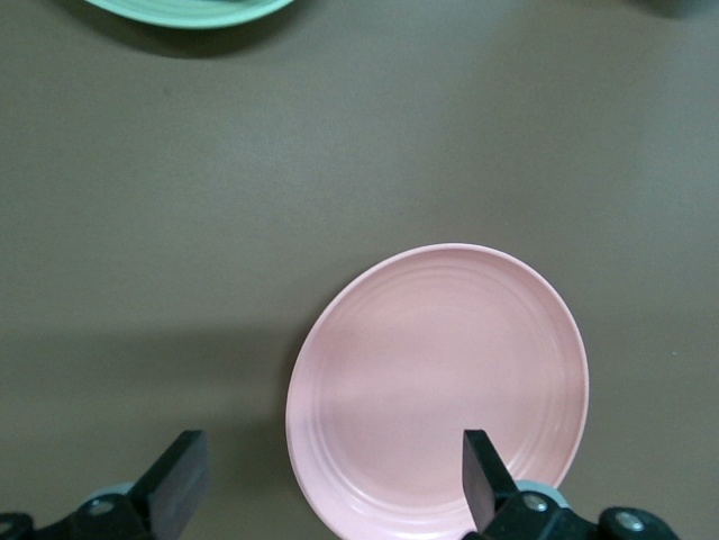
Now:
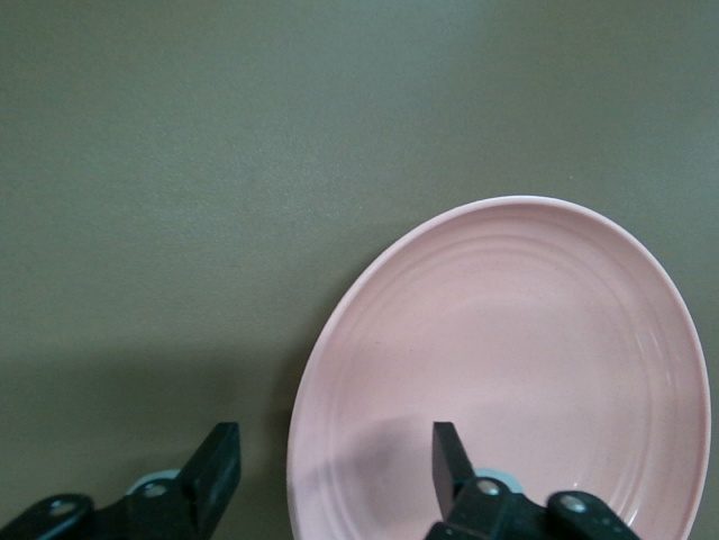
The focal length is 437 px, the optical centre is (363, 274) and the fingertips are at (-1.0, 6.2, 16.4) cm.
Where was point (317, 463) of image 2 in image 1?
[307, 416]
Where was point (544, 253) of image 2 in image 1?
[479, 280]
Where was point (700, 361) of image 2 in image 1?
[584, 364]
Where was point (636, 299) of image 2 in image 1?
[544, 317]
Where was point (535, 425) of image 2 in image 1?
[463, 399]
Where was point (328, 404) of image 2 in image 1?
[316, 372]
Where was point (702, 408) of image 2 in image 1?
[583, 395]
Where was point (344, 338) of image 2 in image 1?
[329, 329]
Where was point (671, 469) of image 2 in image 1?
[558, 436]
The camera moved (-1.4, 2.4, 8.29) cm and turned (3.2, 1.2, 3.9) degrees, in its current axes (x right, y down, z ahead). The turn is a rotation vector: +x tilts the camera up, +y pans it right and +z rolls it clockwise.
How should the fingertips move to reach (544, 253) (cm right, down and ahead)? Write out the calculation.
Match in image 1: (479, 280)
Lens distortion: small
Without the rotation = (479, 280) rotated by (-3.2, -1.2, -3.9) degrees = (470, 297)
Disparity in x = 470 − 544 = -74 px
Pixels from centre = 470 − 363 = 107 px
Depth = (focal length × move right − pixels from centre × move ahead) / disparity = (437 × (-1.4) − 107 × 8.29) / (-74) = (-611.8 − 887.03) / (-74) = -1498.83 / (-74) = 20.3 cm
Right of the camera = (x − centre x) × depth / focal length = (544 − 363) × 20.3 / 437 = 8.4 cm
Down from the camera = (y − centre y) × depth / focal length = (253 − 274) × 20.3 / 437 = -1.0 cm
Offset = (right, down, depth) − fingertips = (8.4, -1.0, 20.3) − (-1.0, 6.2, 16.4) = (9.4, -7.2, 3.9) cm
Would closing now pinch that exact spot? no
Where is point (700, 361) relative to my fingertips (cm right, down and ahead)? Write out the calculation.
Match in image 1: (584, 364)
Lens distortion: small
Without the rotation = (584, 364) rotated by (-3.2, -1.2, -3.9) degrees = (582, 374)
Disparity in x = 582 − 700 = -118 px
Pixels from centre = 582 − 363 = 219 px
Depth = (focal length × move right − pixels from centre × move ahead) / disparity = (437 × (-1.4) − 219 × 8.29) / (-118) = (-611.8 − 1815.51) / (-118) = -2427.31 / (-118) = 20.6 cm
Right of the camera ≈ 16.1 cm
Down from the camera ≈ 4.1 cm
Offset = (right, down, depth) − fingertips = (16.1, 4.1, 20.6) − (-1.0, 6.2, 16.4) = (17.1, -2.1, 4.2) cm
Would closing now pinch that exact spot? no
